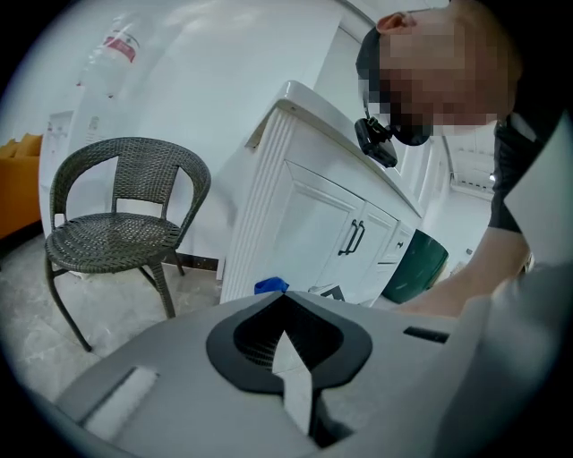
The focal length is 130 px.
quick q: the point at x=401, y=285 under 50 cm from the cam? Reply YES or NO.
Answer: NO
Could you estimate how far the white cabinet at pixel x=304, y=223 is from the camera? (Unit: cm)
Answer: The camera is 33 cm from the white cabinet at pixel x=304, y=223.
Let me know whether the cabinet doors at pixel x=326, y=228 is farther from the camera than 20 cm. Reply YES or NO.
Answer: YES
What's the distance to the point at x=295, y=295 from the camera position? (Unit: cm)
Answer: Close to 10 cm.
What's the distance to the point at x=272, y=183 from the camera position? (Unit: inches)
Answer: Close to 10 in.
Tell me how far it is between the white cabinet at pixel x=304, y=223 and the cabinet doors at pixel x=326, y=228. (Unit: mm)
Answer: Close to 74 mm.
